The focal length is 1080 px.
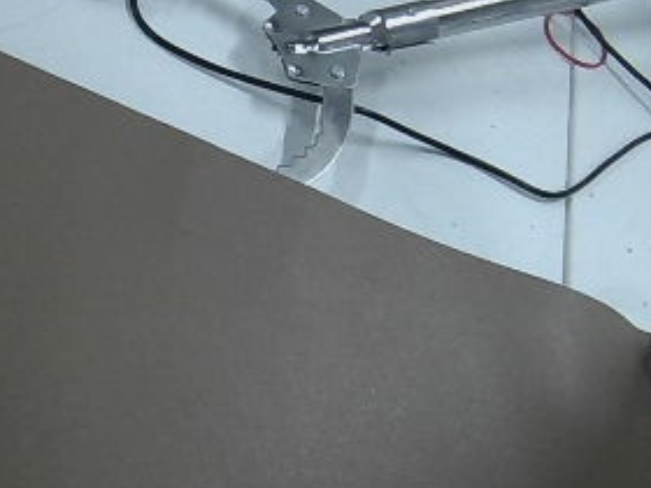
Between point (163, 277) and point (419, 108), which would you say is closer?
point (163, 277)

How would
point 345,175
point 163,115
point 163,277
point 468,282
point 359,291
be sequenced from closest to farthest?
1. point 163,277
2. point 359,291
3. point 468,282
4. point 163,115
5. point 345,175

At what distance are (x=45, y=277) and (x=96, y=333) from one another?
0.020m

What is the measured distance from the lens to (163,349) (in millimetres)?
279

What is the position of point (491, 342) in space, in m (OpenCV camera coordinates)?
(0.050, 0.030, 0.334)

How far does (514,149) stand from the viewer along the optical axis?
558 mm

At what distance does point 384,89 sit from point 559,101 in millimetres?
111

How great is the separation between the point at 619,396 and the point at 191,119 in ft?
0.714

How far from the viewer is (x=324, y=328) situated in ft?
1.008

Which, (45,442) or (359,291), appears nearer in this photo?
(45,442)

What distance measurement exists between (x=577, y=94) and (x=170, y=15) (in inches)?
9.17

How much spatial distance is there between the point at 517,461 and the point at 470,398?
22mm

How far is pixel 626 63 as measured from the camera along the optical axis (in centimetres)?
63.9

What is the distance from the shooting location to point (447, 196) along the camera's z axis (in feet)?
1.701

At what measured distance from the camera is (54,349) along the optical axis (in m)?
0.265

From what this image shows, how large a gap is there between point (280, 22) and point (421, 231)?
0.115 m

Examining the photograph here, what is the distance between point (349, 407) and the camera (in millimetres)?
298

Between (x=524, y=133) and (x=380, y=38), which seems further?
(x=524, y=133)

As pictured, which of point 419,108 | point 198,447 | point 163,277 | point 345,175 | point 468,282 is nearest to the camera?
point 198,447

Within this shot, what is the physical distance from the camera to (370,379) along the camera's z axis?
30.6 centimetres

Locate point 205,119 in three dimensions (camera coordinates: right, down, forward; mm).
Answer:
(-52, -54, 473)

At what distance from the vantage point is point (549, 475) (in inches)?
12.52

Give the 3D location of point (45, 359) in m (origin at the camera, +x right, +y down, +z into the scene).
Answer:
(-0.069, 0.029, 0.262)
